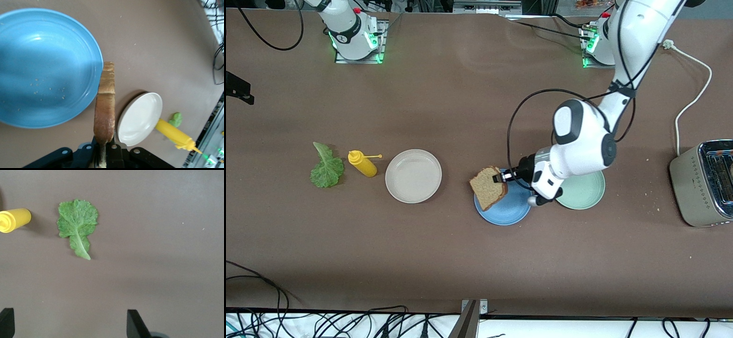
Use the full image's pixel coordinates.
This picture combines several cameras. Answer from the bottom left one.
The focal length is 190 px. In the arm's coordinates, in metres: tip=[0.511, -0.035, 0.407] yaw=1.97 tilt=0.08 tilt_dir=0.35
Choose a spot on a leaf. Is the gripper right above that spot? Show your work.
Leaf: pixel (78, 222)
Spot straight below the gripper: (80, 238)
Gap right in the picture: about -0.006 m
Gap up in the picture: about 0.044 m
Picture right, in the arm's axes = (cos(yaw), sin(yaw)) = (cos(1.97), sin(1.97)) = (-0.389, 0.921)
Picture up, in the arm's axes = (-sin(yaw), cos(yaw)) = (-0.921, -0.389)
Move = gap right * picture right + gap up * picture up = -0.006 * (-0.389, 0.921) + 0.044 * (-0.921, -0.389) = (-0.038, -0.023) m
Target = tip + move = (0.511, -0.035) + (-0.038, -0.023) = (0.473, -0.058) m
Length of the move = sqrt((-0.038)^2 + (-0.023)^2) = 0.044 m
Lined up (within 0.02 m)? 0.044 >= 0.02, so no
